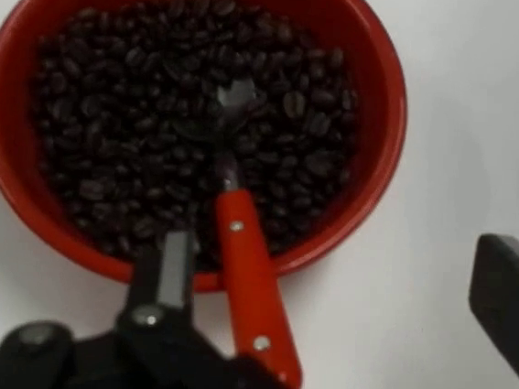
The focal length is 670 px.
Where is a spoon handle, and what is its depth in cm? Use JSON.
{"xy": [264, 339], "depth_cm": 17.6}
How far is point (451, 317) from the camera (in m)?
0.283
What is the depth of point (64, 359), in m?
0.107
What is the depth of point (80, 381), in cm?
10.9
